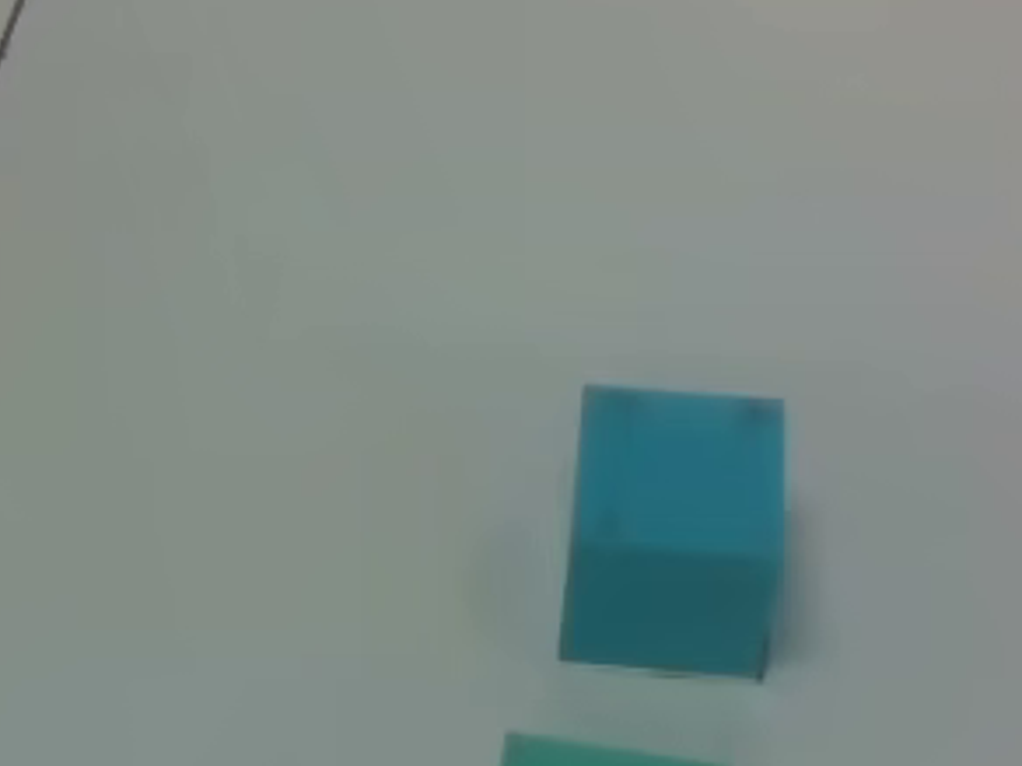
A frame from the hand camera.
the blue block located at <677, 491> physical width (mm): 40
estimated depth of the blue block located at <677, 491> (mm): 409
